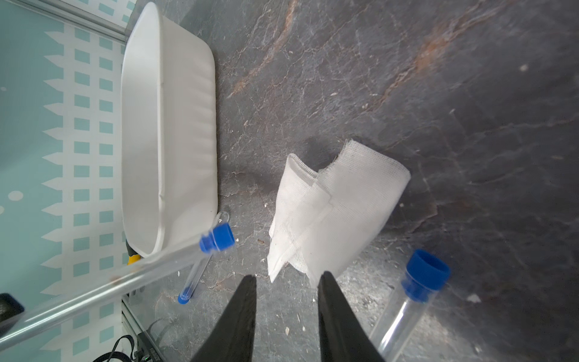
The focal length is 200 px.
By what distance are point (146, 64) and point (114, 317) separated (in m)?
0.671

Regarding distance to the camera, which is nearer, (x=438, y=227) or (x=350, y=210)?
(x=438, y=227)

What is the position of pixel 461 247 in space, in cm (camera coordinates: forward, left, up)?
(9.7, -8.4, -3.2)

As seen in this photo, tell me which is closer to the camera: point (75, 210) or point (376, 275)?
point (376, 275)

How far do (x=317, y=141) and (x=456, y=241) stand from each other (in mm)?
94

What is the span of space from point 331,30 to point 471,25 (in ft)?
0.257

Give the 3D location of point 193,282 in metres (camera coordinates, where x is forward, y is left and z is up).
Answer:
(0.279, 0.126, -0.138)

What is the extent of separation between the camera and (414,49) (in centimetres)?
10.9

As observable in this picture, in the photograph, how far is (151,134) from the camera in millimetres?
311

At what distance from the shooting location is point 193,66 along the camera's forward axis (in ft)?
0.696

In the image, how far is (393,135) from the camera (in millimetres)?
116

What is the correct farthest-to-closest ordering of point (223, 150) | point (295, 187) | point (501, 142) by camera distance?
point (223, 150) → point (295, 187) → point (501, 142)

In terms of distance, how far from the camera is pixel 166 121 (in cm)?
18.6

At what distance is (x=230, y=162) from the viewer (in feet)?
0.732

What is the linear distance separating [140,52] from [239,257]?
283mm

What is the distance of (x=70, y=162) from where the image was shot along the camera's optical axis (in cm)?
53.7

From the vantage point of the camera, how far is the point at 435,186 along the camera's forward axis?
103 millimetres

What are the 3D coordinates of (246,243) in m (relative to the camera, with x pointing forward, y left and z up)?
(0.205, 0.039, -0.065)

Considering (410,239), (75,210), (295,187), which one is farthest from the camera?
(75,210)

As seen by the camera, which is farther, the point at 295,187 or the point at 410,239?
the point at 295,187

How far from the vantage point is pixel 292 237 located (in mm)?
150

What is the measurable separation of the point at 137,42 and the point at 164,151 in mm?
176
